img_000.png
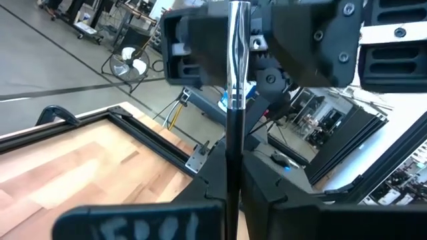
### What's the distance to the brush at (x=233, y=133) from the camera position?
9.5 centimetres.

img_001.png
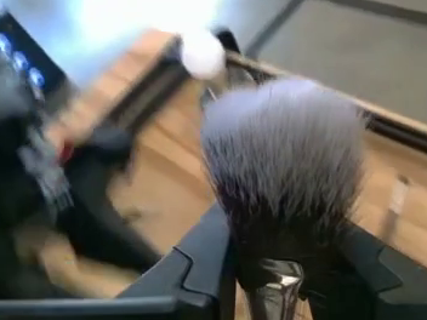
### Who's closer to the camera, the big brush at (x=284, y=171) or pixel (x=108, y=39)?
The big brush at (x=284, y=171).

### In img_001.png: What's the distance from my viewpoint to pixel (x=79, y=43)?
245.9 centimetres.

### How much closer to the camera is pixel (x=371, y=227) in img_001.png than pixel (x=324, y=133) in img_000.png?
388.0 centimetres.

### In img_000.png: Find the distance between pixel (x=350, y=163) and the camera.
359.2 centimetres.

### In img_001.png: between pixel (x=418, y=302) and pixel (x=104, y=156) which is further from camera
Pixel (x=104, y=156).

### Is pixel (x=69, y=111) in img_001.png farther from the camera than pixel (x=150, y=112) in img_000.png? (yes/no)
No.

